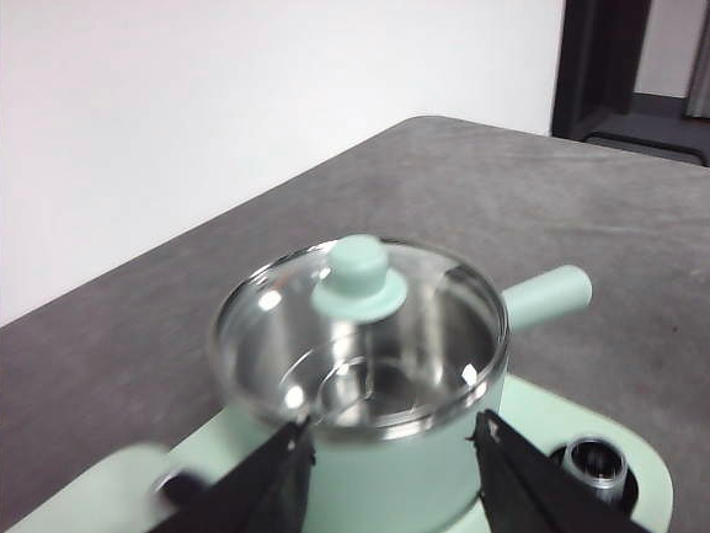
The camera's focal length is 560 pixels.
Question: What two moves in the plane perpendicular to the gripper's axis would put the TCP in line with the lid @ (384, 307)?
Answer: Left 0.6 centimetres; down 3.3 centimetres

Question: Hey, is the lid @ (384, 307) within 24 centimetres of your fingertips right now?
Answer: Yes

